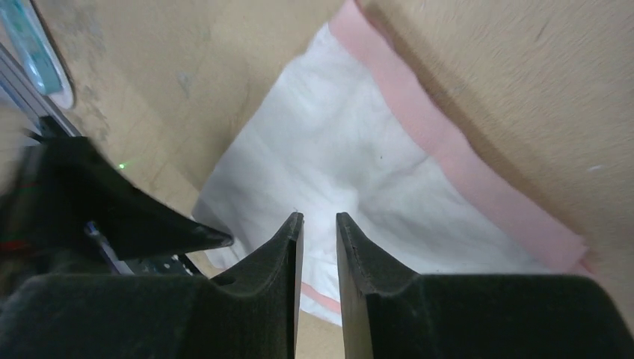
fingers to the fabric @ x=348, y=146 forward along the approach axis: 0.034 m
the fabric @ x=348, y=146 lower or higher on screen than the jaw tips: higher
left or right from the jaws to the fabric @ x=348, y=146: right
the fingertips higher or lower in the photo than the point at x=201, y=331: higher
